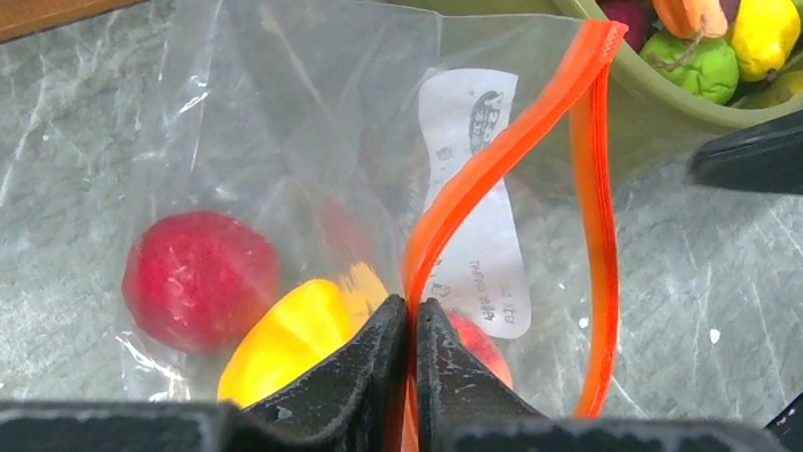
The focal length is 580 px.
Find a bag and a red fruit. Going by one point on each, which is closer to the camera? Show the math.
Bag: at (344, 183), depth ≈ 36.9 cm
Red fruit: at (203, 263), depth ≈ 28.5 cm
Compare the depths: 28.5 < 36.9
Answer: red fruit
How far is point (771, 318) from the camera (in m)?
0.435
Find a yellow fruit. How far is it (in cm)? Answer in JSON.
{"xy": [763, 32], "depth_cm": 37.4}
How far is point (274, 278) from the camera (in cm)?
32.3
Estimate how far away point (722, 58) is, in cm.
36.6
